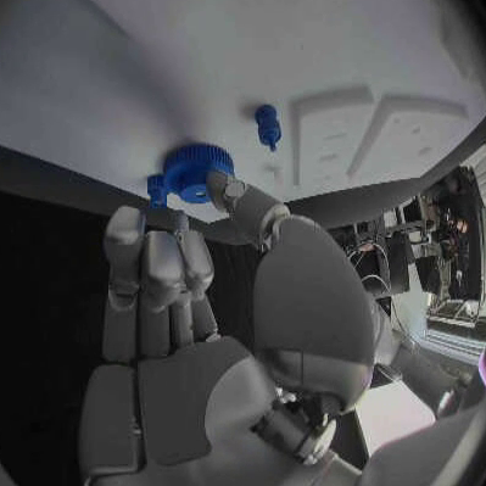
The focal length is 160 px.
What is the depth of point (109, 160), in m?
0.103
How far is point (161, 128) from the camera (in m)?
0.089
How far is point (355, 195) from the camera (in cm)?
23.2
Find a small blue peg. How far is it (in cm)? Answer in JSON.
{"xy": [267, 126], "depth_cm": 8.3}
